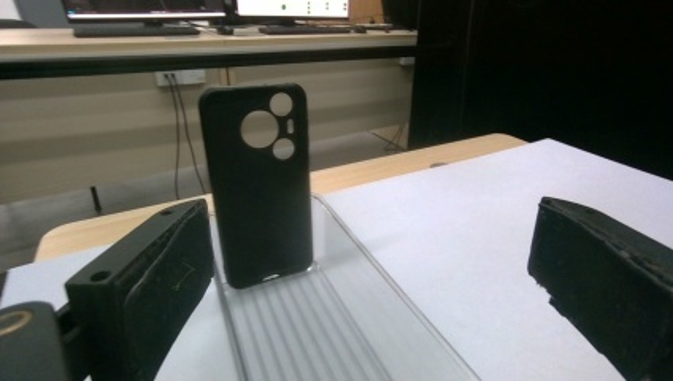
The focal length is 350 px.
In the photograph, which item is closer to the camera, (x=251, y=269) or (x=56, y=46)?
(x=251, y=269)

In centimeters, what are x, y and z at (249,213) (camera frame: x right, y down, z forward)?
(-7.0, 1.9, 27.7)

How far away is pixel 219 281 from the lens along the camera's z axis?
0.999ft

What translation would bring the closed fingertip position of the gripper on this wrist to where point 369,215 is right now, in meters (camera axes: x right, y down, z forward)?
(0.028, 0.022, 0.295)

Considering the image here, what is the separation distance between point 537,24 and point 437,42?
0.357 metres

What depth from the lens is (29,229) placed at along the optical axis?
4.873ft

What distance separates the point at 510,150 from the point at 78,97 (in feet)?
4.354

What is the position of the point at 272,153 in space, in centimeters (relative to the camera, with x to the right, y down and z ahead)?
(-5.0, -2.9, 26.7)

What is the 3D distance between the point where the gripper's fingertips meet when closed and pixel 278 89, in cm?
16.6

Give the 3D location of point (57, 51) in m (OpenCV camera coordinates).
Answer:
(-0.859, -0.426, 1.050)

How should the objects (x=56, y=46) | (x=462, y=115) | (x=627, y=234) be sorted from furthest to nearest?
(x=462, y=115), (x=56, y=46), (x=627, y=234)

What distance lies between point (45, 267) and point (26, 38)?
125.2 cm

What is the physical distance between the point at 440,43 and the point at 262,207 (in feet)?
4.387

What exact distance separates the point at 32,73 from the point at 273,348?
3.087 ft

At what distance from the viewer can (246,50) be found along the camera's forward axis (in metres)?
1.092

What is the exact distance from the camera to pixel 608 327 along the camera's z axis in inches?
2.76

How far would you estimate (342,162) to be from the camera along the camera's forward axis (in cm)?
209.4

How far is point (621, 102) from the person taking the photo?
37.90 inches

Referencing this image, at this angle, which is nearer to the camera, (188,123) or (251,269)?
(251,269)

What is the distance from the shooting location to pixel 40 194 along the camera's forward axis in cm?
122.6

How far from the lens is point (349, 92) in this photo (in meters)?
1.737

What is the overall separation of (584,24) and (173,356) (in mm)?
1297

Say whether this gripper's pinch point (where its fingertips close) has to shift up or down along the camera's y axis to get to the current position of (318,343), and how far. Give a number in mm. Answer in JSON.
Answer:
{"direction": "down", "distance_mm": 108}

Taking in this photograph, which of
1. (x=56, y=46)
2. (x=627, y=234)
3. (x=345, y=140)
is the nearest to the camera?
(x=627, y=234)

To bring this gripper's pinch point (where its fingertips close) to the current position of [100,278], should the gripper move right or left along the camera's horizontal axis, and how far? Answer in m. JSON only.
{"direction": "left", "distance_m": 0.051}

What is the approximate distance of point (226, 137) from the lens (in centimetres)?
24.4
